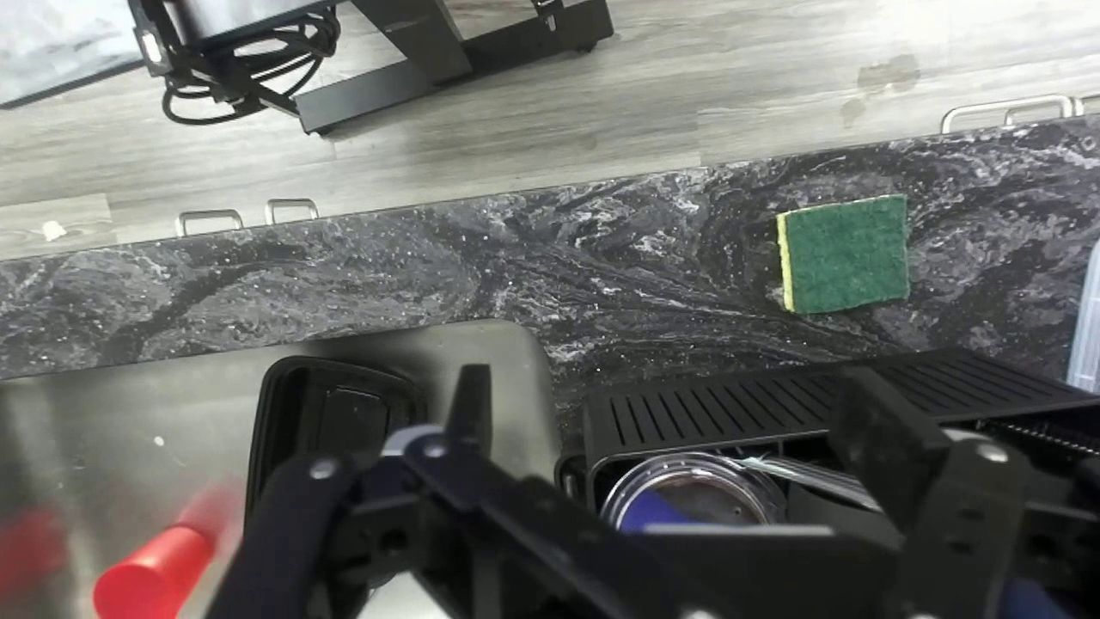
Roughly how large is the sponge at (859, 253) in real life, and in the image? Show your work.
True size: about 8.0 cm
Opposite edges: (781, 264), (905, 247)
Size in pixels = sqrt((905 - 781)^2 + (264 - 247)^2) = 125 px
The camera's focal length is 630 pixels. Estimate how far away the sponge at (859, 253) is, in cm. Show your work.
Depth = focal length * true size / size in pixels = 630 * 8.0 / 125 = 40.3 cm
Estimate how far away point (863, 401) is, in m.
0.146
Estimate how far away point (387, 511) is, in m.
0.111
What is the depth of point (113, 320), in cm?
45.0
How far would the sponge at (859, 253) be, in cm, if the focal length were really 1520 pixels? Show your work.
Depth = focal length * true size / size in pixels = 1520 * 8.0 / 125 = 97.3 cm
